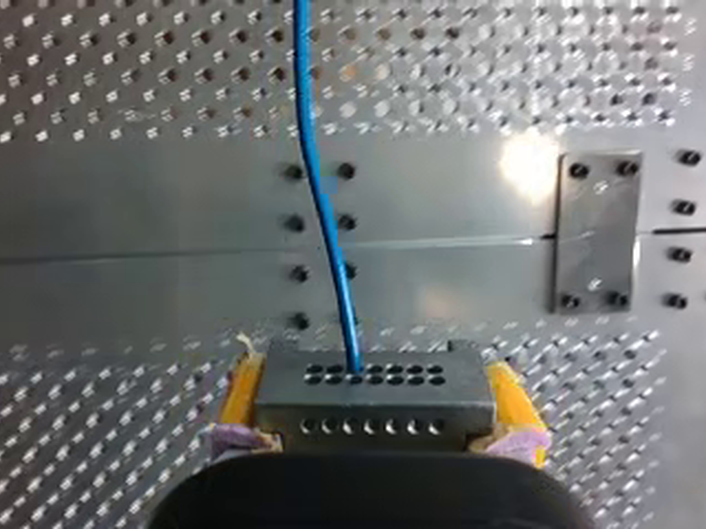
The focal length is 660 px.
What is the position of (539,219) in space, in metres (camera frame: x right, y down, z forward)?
(0.115, -0.028, 0.407)

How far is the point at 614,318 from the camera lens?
423 mm

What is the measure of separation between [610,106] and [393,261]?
15.8cm

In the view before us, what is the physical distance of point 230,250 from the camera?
0.397 meters

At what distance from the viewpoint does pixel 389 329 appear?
414 millimetres

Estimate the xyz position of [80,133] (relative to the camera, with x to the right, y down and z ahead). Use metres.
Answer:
(-0.153, -0.074, 0.381)

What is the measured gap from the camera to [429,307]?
0.413 m

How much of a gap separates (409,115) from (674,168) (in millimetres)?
167

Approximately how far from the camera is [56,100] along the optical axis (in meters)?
0.373

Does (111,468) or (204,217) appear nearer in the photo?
(204,217)

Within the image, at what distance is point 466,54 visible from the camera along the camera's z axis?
1.263ft

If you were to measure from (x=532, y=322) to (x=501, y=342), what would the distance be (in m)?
0.023

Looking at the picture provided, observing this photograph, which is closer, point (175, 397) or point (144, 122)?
point (144, 122)

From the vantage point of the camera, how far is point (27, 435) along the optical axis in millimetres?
409

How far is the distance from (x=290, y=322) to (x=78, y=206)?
0.456 feet

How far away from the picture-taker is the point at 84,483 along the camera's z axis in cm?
41.8

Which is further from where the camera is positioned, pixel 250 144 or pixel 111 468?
pixel 111 468

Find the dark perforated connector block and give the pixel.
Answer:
[371,397]
